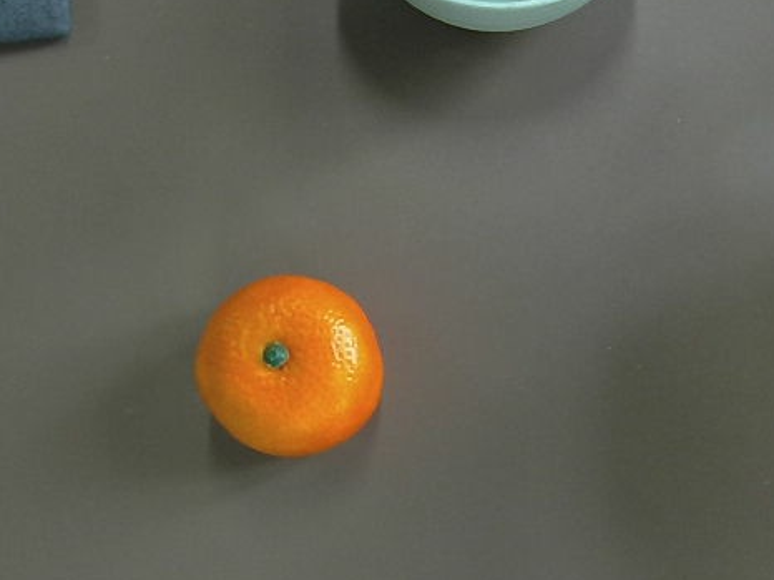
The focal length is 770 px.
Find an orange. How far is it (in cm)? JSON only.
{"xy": [289, 364], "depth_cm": 28.1}
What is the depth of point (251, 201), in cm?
35.0
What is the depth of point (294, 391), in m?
0.279
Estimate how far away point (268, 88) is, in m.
0.359
